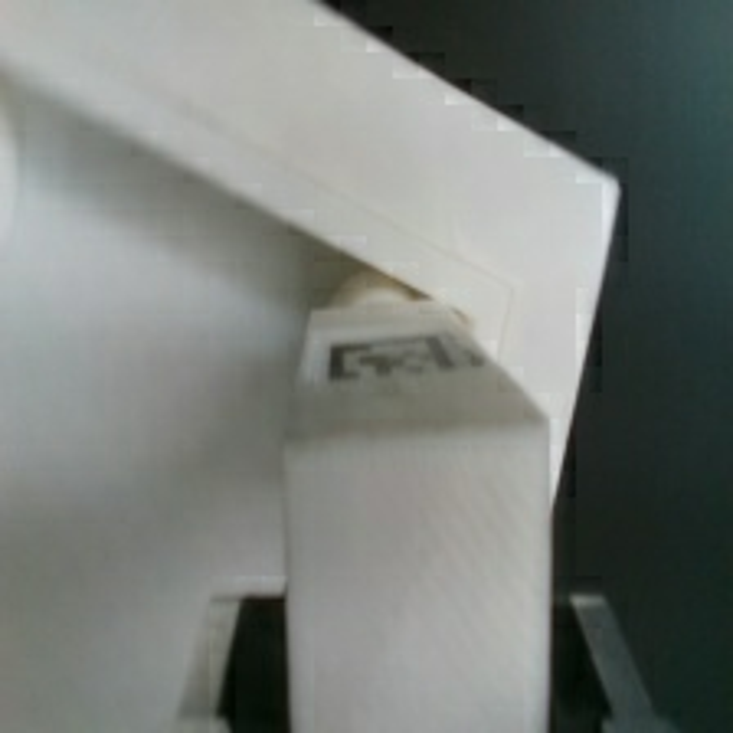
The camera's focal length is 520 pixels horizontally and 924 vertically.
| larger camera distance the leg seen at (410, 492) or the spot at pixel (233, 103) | the spot at pixel (233, 103) |
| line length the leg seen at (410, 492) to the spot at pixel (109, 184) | 4.6 in |
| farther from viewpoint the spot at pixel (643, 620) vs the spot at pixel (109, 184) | the spot at pixel (643, 620) |
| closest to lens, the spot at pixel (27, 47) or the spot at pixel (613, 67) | the spot at pixel (27, 47) |
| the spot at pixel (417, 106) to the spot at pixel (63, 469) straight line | 4.6 in |
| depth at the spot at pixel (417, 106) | 4.6 in |
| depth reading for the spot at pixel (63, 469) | 5.9 in |
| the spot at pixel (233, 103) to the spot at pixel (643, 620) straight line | 6.1 in |
